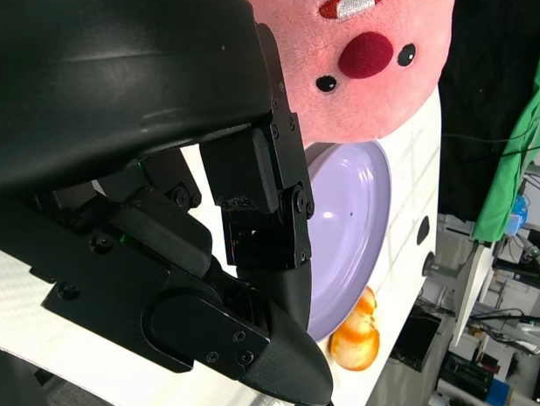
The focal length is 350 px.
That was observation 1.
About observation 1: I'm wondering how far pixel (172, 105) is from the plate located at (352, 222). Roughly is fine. about 334 mm
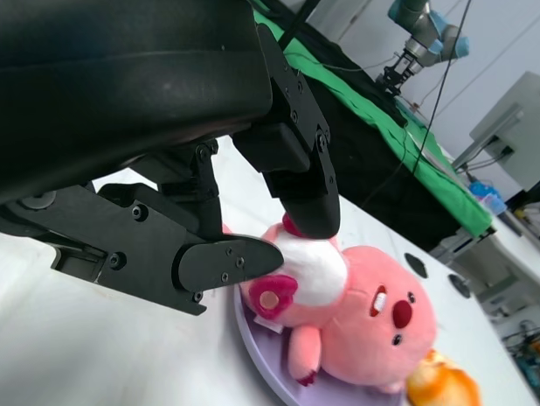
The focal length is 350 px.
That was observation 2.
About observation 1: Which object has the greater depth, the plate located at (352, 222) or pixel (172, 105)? the plate located at (352, 222)
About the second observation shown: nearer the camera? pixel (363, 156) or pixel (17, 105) pixel (17, 105)
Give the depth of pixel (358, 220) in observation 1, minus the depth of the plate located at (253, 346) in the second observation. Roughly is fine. 122 mm
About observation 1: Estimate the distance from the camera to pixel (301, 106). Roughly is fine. about 173 mm
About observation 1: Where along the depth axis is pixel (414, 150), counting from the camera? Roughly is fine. about 497 mm
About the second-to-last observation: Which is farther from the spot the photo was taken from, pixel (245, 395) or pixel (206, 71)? pixel (245, 395)
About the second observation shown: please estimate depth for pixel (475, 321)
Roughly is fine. about 630 mm
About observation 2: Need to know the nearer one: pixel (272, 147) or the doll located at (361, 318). pixel (272, 147)
